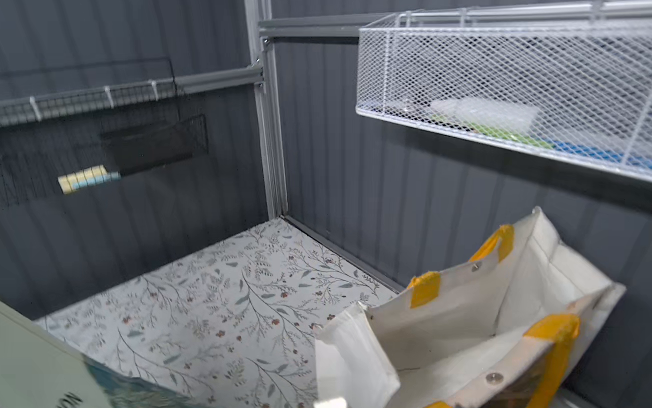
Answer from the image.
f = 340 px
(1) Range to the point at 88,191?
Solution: 27.2 inches
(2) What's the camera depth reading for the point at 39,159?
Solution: 24.1 inches
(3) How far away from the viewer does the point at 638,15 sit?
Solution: 14.2 inches
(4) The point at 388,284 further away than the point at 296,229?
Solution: no
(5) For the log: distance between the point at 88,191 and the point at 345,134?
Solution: 22.1 inches
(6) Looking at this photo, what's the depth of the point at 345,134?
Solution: 29.5 inches
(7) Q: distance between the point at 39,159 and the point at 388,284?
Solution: 28.4 inches
